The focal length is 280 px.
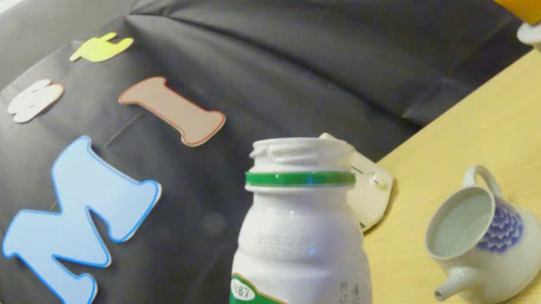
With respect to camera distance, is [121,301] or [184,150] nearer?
[121,301]

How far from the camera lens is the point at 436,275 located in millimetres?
209

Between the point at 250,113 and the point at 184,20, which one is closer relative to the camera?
the point at 250,113

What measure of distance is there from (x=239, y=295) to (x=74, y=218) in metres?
0.558

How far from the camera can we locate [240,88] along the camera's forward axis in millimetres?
762

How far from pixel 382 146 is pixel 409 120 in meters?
0.130

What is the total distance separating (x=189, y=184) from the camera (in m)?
0.556

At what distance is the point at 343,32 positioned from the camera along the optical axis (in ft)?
2.059

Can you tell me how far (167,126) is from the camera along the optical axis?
62.7 centimetres

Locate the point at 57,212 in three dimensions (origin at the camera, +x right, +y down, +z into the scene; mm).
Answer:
(-476, 109, 450)

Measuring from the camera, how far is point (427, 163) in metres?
0.423

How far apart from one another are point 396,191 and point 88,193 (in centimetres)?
62.6

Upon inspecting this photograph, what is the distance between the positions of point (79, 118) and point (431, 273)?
0.829 metres

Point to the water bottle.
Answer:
(300, 294)

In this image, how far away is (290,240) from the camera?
7.7 centimetres

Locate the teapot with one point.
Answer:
[491,242]

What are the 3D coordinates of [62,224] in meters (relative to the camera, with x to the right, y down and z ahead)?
(-0.453, 0.138, 0.437)

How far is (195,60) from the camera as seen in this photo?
80.4 centimetres

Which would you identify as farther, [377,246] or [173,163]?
[173,163]
